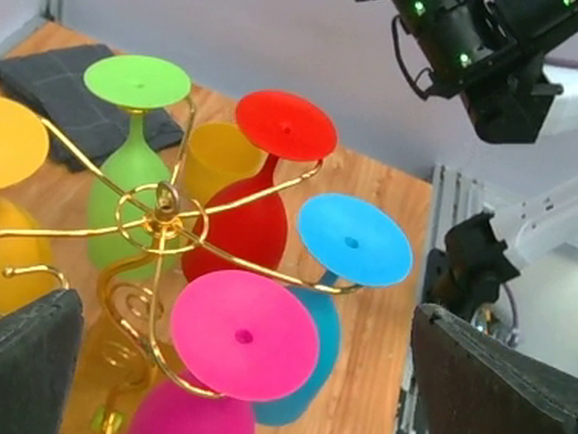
the point at column 469, row 192 distance from viewpoint (cm) = 103.5
real distance the point at column 184, row 318 to the point at column 94, row 215 (cm) = 22.3
3D distance between the point at column 571, row 293 and the point at column 218, row 51 (cm) = 68.3
